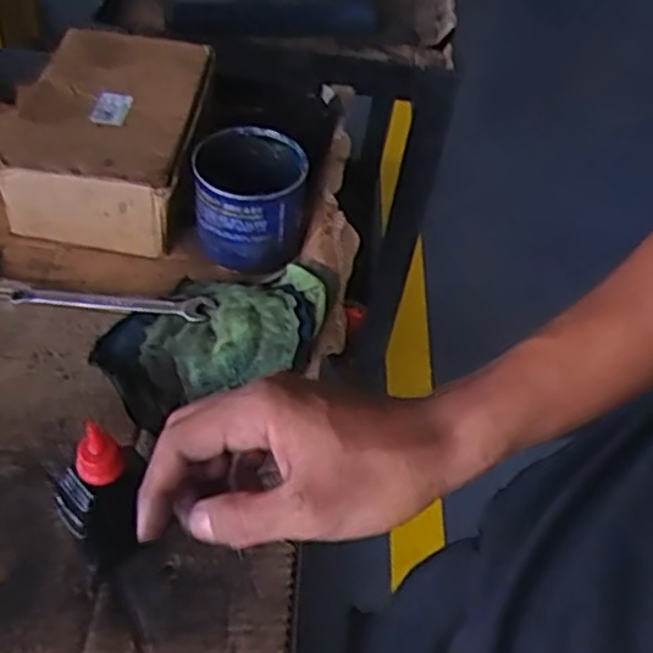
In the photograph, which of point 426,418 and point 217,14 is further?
point 217,14

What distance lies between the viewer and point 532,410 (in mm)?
368

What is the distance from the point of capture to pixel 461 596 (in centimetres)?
37.3

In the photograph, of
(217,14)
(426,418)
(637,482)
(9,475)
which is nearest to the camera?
(637,482)

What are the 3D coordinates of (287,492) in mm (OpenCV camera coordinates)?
(-18, 75, 353)

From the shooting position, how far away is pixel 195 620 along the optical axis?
504 millimetres

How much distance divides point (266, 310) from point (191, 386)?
0.086 meters

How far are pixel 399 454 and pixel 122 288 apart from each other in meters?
0.421

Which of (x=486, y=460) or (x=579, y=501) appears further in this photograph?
(x=486, y=460)

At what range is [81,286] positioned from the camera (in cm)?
69.0

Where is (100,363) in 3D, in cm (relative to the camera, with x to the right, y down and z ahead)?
(-18.0, 2.9, 61.6)

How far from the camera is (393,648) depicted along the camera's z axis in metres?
0.415

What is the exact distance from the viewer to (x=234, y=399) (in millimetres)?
361

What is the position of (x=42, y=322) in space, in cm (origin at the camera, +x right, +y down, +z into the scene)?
(-23.7, -0.3, 64.3)

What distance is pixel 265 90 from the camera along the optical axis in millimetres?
869

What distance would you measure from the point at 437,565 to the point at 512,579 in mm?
106

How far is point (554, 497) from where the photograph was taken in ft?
1.132

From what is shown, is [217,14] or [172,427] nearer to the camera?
[172,427]

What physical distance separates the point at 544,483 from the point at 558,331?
0.253ft

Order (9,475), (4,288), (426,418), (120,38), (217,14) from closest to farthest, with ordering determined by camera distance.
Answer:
(426,418), (9,475), (4,288), (120,38), (217,14)

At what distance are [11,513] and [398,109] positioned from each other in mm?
683

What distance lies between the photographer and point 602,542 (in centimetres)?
29.5

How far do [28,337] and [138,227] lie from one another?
0.143 m
